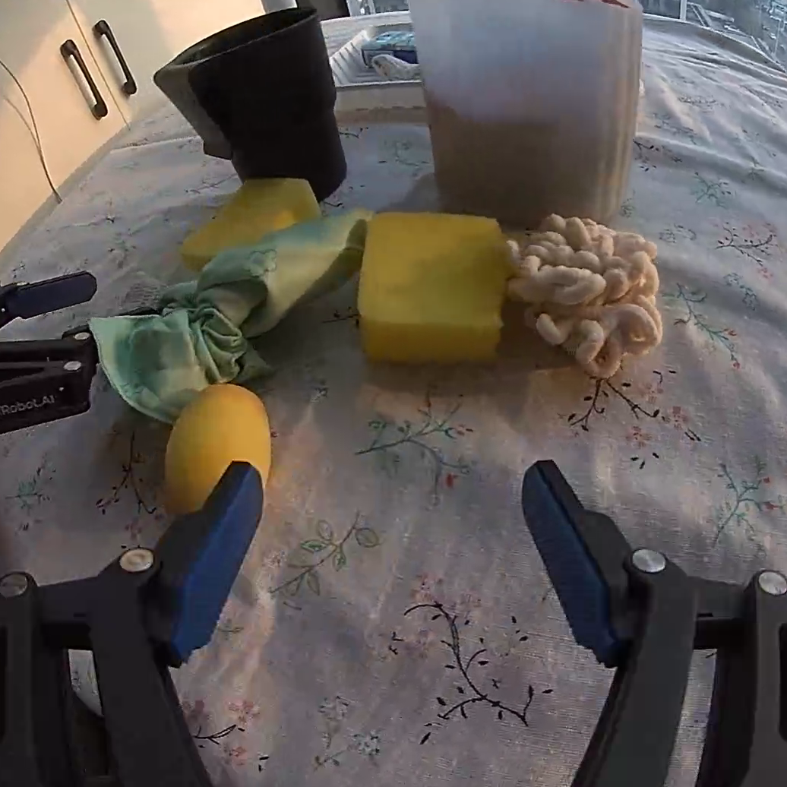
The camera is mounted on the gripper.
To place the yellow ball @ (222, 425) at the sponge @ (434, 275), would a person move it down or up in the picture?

Up.

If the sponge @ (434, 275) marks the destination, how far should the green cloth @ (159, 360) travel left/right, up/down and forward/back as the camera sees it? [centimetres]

10.8 cm right, 3.4 cm up and 1.9 cm forward.

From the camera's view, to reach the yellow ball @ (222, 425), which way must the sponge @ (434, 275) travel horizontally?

Left.

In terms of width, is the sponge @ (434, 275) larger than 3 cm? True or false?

True.

